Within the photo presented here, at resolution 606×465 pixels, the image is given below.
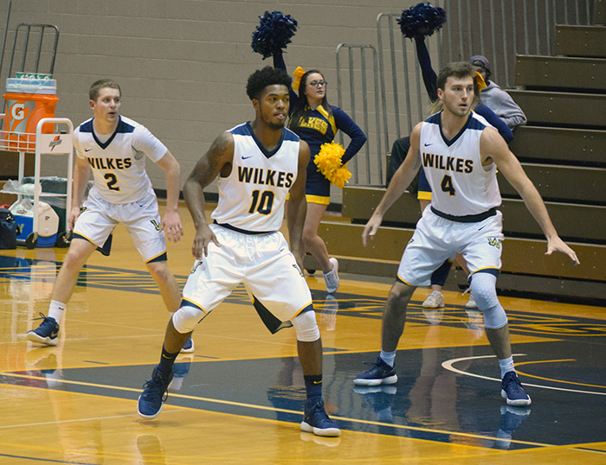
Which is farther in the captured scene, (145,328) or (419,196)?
(419,196)

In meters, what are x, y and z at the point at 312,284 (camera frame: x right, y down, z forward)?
(0.09, 0.55, 21.02)

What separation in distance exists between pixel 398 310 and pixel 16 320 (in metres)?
4.23

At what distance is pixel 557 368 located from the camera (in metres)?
13.8

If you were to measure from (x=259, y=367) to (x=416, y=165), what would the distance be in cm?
169

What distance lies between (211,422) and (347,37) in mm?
21118

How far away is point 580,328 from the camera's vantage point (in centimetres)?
1730

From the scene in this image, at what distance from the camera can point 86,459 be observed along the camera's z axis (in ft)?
28.7

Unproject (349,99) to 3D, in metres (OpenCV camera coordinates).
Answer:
(0.71, -2.05, 30.99)

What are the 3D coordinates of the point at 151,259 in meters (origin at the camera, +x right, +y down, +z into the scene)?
(-1.04, 0.19, 13.82)

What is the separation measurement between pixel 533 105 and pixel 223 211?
1196 centimetres

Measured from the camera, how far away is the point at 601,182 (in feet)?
67.1

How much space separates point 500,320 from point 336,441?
2362 millimetres

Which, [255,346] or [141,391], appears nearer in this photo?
[141,391]

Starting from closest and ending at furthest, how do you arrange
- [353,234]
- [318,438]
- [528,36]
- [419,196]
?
[318,438] < [419,196] < [353,234] < [528,36]

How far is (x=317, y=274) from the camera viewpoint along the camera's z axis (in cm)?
2285

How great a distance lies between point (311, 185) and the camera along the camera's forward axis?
19.5 metres

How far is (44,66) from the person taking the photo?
35.4 metres

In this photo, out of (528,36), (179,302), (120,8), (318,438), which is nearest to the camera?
(318,438)

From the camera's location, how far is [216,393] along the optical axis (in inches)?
452

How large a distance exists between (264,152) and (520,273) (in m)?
10.8

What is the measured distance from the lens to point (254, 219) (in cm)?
1043

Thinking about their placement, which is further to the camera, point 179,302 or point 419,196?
point 419,196
